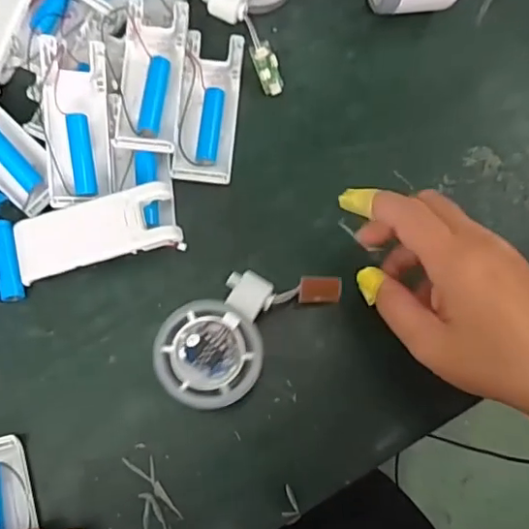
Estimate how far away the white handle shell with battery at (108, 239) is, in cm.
34.7
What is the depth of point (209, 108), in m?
0.365
